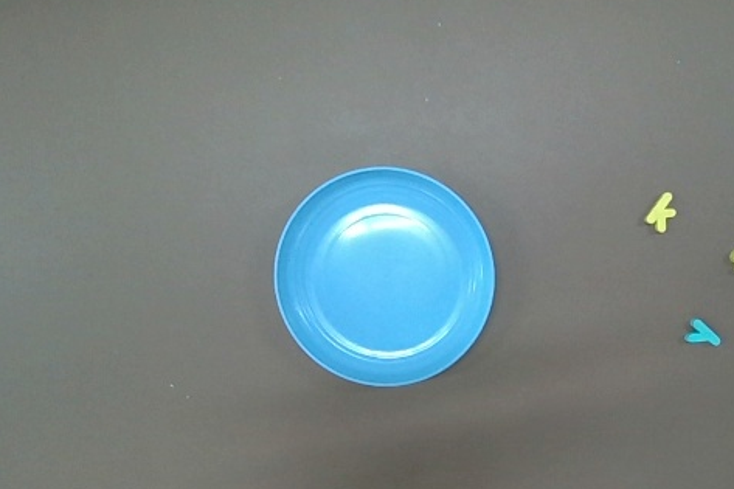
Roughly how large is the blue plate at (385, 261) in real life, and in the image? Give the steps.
Actual span ~ 19.7 cm
Opposite edges: (275, 277), (494, 277)
Apparent span = 494 - 275 = 219 px
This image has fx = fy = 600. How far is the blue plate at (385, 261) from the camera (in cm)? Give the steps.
Depth = focal length * actual span / apparent span = 600 * 19.7 / 219 = 54.0 cm
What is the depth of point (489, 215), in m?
0.560
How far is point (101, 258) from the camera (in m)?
0.554
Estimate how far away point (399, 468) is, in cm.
59.5
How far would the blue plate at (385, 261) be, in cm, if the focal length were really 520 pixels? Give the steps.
Depth = focal length * actual span / apparent span = 520 * 19.7 / 219 = 46.8 cm
